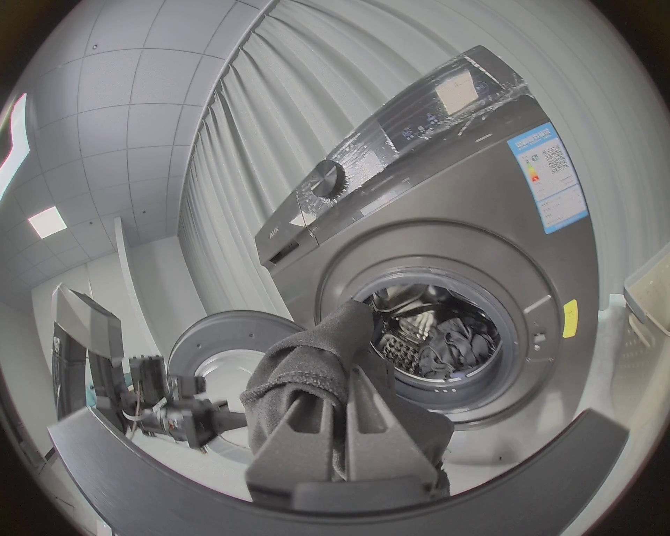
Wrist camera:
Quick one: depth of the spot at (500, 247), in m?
Roughly 0.17 meters.
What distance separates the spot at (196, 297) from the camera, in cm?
Roughly 321 centimeters.
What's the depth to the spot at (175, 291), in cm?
Roughly 292 centimeters.
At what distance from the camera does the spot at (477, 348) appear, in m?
Roughly 0.32 meters.
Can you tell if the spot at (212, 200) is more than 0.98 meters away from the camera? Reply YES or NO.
YES.
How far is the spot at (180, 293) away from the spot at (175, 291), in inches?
Roughly 5 inches.
